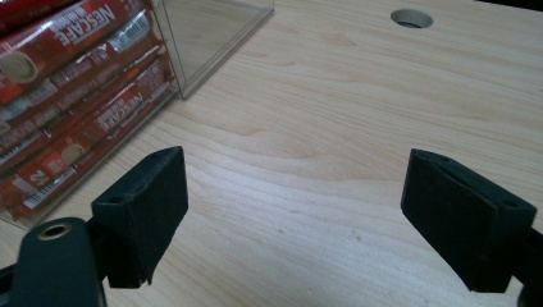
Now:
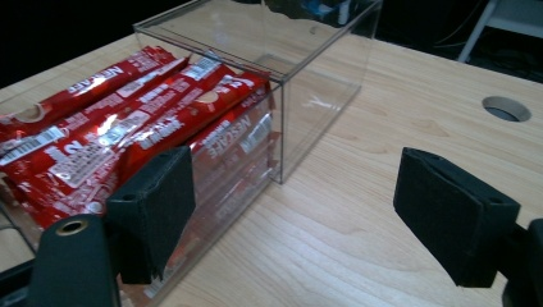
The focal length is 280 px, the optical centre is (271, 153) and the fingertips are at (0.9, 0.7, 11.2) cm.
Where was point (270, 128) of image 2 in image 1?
[150, 31]
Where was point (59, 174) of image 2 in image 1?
out of view
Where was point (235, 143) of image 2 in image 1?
[97, 36]
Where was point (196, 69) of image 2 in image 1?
out of view
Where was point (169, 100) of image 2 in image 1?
out of view
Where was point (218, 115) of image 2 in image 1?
[68, 2]
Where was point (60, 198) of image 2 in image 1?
out of view
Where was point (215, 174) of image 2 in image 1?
[78, 69]
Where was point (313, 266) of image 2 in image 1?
[210, 165]
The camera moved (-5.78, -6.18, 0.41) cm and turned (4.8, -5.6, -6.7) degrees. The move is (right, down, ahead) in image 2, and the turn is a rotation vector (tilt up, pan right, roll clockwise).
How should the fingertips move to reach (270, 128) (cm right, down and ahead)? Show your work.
In image 1: (150, 31)
Lens distortion: small
Corrected for the turn = (150, 31) rotated by (-4.8, 5.6, 6.7) degrees = (197, 51)
Disparity in y = 51 - 128 = -77 px
Pixels from centre = 51 - 153 = -102 px
Depth = (focal length × move down - pixels from centre × move ahead) / disparity = (280 × (-6.18) - (-102) × 0.41) / (-77) = (-1730.4 - (-41.82)) / (-77) = -1688.58 / (-77) = 21.9 cm
Right of the camera = (x - centre x) × depth / focal length = (270 - 271) × 21.9 / 280 = -0.1 cm
Down from the camera = (y - centre y) × depth / focal length = (128 - 153) × 21.9 / 280 = -2.0 cm
Offset = (right, down, depth) - fingertips = (-0.1, -2.0, 21.9) - (0.9, 0.7, 11.2) = (-1.0, -2.7, 10.7) cm
Between the fingers? no
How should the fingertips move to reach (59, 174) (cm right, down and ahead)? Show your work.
In image 1: out of view, so can't triangulate
Depth by eye ≈ 13.1 cm
Right of the camera = (x - centre x) × depth / focal length = (59 - 271) × 13.1 / 280 = -9.9 cm
Down from the camera = (y - centre y) × depth / focal length = (174 - 153) × 13.1 / 280 = 1.0 cm
Offset = (right, down, depth) - fingertips = (-9.9, 1.0, 13.1) - (0.9, 0.7, 11.2) = (-10.8, 0.3, 1.9) cm
Between the fingers? no
